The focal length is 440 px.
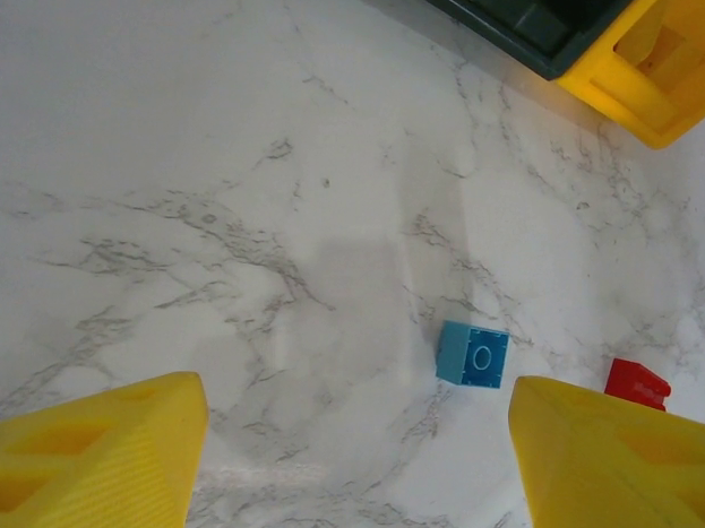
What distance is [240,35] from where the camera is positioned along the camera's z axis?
188 mm

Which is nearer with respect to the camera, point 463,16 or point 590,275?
point 463,16

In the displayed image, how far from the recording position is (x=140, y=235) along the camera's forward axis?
0.566 ft

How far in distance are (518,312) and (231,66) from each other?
217 mm

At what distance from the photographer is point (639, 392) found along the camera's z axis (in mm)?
324

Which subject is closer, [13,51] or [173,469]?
[173,469]

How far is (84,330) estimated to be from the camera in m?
0.164

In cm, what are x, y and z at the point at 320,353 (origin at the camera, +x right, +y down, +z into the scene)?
(-1.5, 4.3, 21.3)

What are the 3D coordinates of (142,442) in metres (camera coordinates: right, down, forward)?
(-0.033, 0.028, 0.070)

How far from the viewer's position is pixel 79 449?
2.91 inches

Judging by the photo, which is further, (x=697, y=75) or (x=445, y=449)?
(x=697, y=75)

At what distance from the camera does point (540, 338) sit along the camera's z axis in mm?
293

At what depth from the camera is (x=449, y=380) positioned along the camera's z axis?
9.42 inches

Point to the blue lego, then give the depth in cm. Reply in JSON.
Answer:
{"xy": [473, 355], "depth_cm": 23.5}

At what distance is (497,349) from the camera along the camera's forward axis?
0.242 metres

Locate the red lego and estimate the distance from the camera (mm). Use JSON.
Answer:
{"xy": [636, 384], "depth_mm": 323}

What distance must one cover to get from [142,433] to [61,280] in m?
0.117

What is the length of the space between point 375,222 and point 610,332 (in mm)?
227

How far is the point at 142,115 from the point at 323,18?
0.097 metres
